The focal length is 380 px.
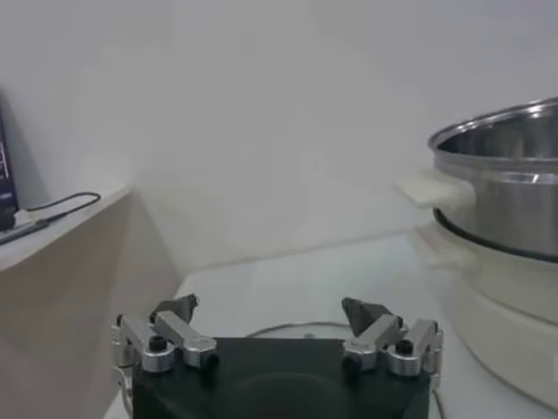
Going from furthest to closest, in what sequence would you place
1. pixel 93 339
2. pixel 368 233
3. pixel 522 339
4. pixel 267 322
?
pixel 93 339 > pixel 368 233 > pixel 267 322 > pixel 522 339

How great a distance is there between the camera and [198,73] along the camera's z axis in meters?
0.680

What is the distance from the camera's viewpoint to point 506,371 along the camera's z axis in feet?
1.125

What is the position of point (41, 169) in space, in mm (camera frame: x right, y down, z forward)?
(-502, -85, 757)

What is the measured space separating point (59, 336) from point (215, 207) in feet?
1.701

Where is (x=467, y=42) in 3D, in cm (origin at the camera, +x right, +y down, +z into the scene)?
(30.4, -26.9, 62.9)

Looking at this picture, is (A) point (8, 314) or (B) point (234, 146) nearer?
(B) point (234, 146)

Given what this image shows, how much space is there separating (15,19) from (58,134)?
0.223 meters

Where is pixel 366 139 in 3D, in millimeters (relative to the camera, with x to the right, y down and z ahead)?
(154, -124, 681)

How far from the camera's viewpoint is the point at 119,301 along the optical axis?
81.9cm

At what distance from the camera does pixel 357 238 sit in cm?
72.5

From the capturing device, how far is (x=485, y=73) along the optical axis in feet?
2.093

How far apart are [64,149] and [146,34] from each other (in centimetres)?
28.7

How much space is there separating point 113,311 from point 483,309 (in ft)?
2.469

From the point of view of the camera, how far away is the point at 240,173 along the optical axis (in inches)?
28.28

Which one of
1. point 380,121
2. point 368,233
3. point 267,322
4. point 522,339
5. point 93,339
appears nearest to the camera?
point 522,339

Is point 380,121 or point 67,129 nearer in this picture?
point 380,121

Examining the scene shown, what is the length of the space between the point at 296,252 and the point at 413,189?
0.412m

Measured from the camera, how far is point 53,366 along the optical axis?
883 millimetres

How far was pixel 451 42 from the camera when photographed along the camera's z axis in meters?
0.631

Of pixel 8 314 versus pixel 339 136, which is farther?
pixel 8 314

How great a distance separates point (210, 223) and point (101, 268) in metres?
0.278

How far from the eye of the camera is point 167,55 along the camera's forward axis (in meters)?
0.676
